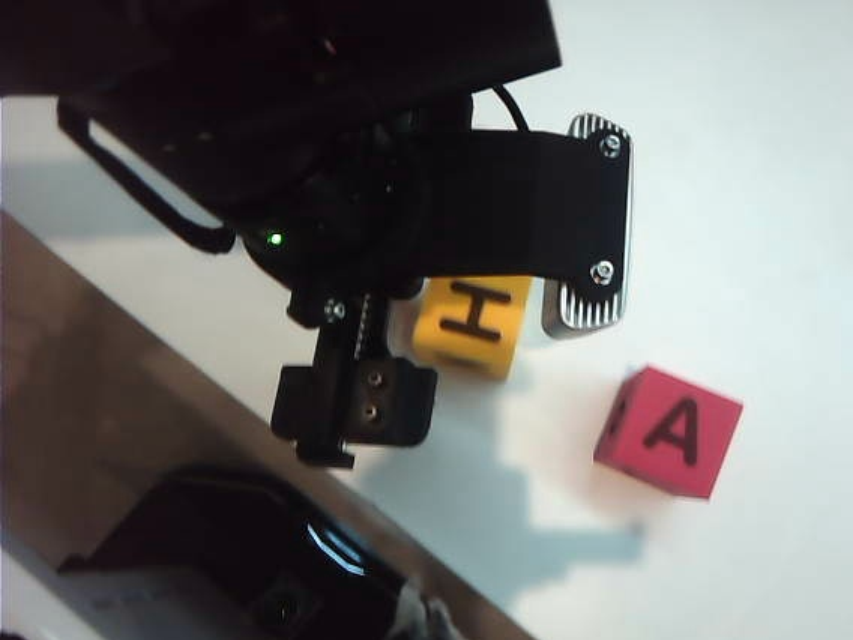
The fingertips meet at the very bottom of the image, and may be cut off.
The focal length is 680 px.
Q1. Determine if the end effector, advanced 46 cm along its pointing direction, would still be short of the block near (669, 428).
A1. Nope

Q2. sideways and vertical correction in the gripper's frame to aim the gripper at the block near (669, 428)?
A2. Right 9.1 cm / down 11.9 cm

